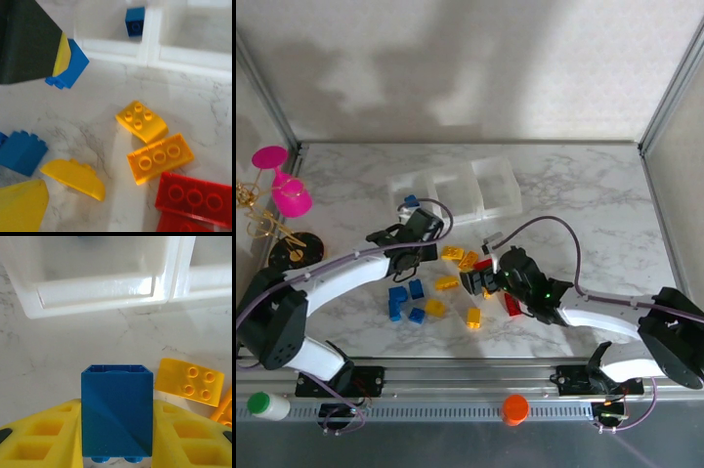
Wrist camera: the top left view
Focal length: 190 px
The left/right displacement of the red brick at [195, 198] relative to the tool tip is 47mm right.
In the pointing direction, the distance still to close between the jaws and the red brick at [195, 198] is 50mm.
